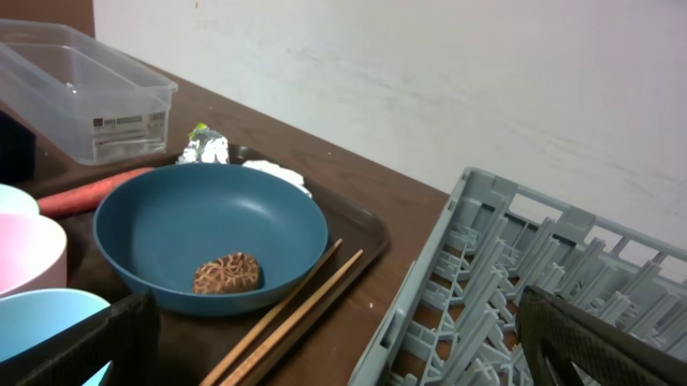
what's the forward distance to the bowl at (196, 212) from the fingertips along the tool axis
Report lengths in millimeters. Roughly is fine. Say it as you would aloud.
Two hundred sixty-seven millimetres
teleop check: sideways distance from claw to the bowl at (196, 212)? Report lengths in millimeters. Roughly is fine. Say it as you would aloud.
One hundred sixty millimetres left
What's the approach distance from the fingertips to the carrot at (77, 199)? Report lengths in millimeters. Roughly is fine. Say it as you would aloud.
Two hundred thirty-three millimetres
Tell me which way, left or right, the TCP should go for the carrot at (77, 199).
Left
